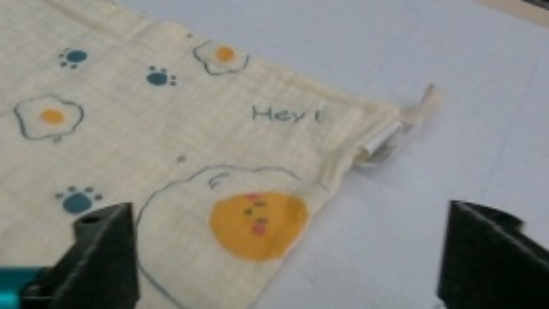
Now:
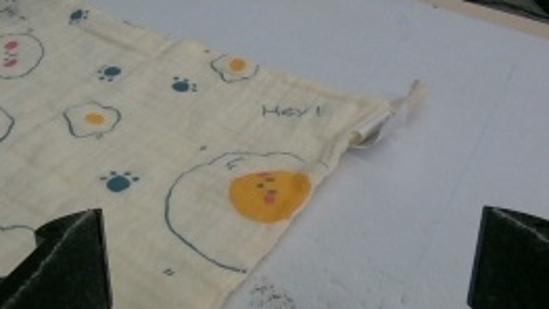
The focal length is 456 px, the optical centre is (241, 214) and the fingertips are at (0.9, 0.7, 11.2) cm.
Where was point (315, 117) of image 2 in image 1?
[314, 124]
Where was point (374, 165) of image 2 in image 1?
[382, 187]
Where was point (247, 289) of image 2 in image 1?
out of view
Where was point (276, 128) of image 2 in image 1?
[268, 136]
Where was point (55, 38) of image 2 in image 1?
[10, 11]
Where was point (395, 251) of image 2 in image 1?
[404, 298]
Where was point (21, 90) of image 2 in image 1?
out of view
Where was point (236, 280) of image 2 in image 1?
out of view
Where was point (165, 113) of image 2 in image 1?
[138, 113]
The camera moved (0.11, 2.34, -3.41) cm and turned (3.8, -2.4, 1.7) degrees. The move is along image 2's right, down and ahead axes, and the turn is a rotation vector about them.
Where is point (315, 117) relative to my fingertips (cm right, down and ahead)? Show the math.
Match in image 1: (314, 124)
Lens distortion: small
With the camera's turn undone = (314, 124) rotated by (-3.8, 2.4, -1.7) degrees = (331, 152)
Parallax in y = 152 - 117 = 35 px
Pixels from centre = 152 - 214 = -62 px
Depth = (focal length * move down - pixels from centre * move ahead) / parallax = (456 * 2.34 - (-62) * (-3.41)) / 35 = (1067.04 - 211.42) / 35 = 855.62 / 35 = 24.4 cm
Right of the camera = (x - centre x) * depth / focal length = (315 - 241) * 24.4 / 456 = 4.0 cm
Down from the camera = (y - centre y) * depth / focal length = (117 - 214) * 24.4 / 456 = -5.2 cm
From the fingertips = (right, down, depth) - fingertips = (4.0, -5.2, 24.4) - (0.9, 0.7, 11.2) = (3.1, -5.9, 13.2) cm
Between the fingers? no
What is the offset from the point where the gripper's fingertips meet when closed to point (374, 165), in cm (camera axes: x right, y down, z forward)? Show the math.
Match in image 1: (382, 187)
Lens distortion: small
With the camera's turn undone = (382, 187) rotated by (-3.8, 2.4, -1.7) degrees = (402, 213)
Parallax in y = 213 - 165 = 48 px
Pixels from centre = 213 - 214 = -1 px
Depth = (focal length * move down - pixels from centre * move ahead) / parallax = (456 * 2.34 - (-1) * (-3.41)) / 48 = (1067.04 - 3.41) / 48 = 1063.63 / 48 = 22.2 cm
Right of the camera = (x - centre x) * depth / focal length = (374 - 241) * 22.2 / 456 = 6.5 cm
Down from the camera = (y - centre y) * depth / focal length = (165 - 214) * 22.2 / 456 = -2.4 cm
From the fingertips = (right, down, depth) - fingertips = (6.5, -2.4, 22.2) - (0.9, 0.7, 11.2) = (5.6, -3.1, 11.0) cm
Between the fingers? no
